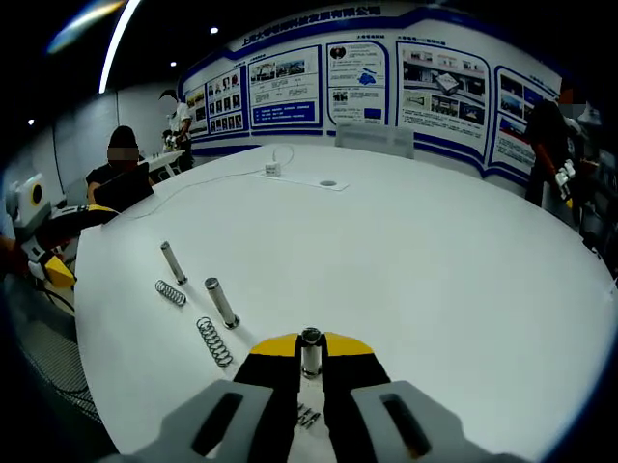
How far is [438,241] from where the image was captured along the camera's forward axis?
0.280m

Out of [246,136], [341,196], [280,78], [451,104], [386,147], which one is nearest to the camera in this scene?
[341,196]

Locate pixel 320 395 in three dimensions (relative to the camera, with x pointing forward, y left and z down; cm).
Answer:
(11.9, -0.6, 11.8)

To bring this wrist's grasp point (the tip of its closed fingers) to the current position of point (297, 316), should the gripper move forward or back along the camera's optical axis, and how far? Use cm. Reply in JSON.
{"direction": "forward", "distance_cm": 5.8}

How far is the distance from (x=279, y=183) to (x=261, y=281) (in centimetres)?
33.7

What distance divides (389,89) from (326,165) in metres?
1.639

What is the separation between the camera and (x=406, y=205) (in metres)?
0.386

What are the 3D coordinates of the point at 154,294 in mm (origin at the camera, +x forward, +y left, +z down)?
(194, 200, 71)

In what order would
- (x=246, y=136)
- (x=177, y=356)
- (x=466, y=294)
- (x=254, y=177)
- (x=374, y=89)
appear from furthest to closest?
(x=246, y=136), (x=374, y=89), (x=254, y=177), (x=466, y=294), (x=177, y=356)

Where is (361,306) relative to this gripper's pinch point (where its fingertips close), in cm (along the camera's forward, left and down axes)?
(6.6, -4.5, 0.6)

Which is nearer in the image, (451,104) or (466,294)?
(466,294)

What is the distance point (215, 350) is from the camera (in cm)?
14.3

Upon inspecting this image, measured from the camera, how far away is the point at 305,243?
282 millimetres

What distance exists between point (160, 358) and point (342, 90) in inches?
93.84

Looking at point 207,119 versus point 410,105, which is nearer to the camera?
point 410,105

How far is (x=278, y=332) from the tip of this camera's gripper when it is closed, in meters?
0.060

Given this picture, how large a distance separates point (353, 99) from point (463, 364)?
227.3cm

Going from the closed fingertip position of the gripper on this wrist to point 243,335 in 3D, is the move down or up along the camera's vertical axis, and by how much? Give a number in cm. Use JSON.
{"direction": "down", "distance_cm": 2.7}

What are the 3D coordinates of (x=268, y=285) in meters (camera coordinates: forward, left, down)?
(0.218, 0.048, 0.051)

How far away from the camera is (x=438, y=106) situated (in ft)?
4.368

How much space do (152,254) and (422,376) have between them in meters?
0.397

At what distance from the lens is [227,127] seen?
2801 mm

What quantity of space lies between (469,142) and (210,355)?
2.240 meters

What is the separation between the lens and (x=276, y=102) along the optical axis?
2.171m

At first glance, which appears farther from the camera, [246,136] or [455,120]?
[246,136]

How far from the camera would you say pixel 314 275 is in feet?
0.756

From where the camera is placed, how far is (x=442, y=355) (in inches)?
5.27
